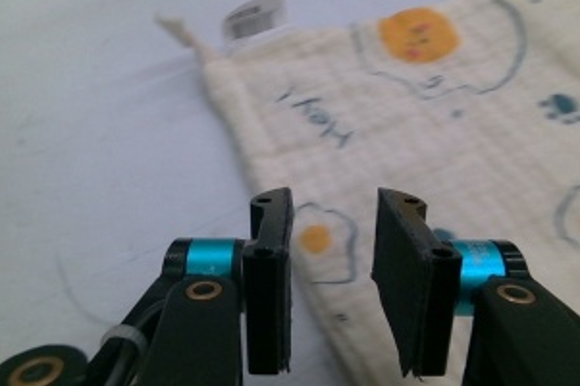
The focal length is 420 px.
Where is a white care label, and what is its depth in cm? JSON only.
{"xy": [261, 16], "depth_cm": 20.2}
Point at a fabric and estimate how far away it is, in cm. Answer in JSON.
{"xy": [501, 103], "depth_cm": 16.8}
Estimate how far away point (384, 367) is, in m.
0.117
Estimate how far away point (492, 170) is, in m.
0.151
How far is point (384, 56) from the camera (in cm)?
18.4
